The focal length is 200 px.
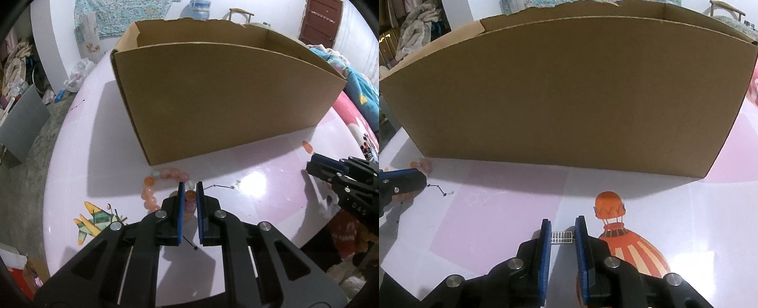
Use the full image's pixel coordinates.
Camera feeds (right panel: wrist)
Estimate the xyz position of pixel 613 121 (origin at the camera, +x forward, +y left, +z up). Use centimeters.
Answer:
(11.9, -2.7, 2.0)

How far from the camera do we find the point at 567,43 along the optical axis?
3.43 inches

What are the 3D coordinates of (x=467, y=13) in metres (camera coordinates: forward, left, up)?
(1.228, 0.802, 1.194)

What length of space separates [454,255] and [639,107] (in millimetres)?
159

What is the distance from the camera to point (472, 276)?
0.353 ft

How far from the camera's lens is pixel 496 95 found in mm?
119

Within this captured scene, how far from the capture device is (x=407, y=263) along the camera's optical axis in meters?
0.112

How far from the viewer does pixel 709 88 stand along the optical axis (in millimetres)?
86

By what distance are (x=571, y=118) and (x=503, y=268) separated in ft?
0.299

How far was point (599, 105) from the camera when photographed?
0.370 ft

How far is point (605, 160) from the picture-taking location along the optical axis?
0.486 feet

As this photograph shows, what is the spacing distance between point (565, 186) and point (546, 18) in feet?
0.837

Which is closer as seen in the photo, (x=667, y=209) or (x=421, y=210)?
(x=667, y=209)

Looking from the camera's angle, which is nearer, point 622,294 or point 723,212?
point 622,294

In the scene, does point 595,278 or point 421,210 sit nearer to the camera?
point 595,278

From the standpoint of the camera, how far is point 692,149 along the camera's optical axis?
120mm

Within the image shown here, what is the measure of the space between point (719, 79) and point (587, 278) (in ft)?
0.379
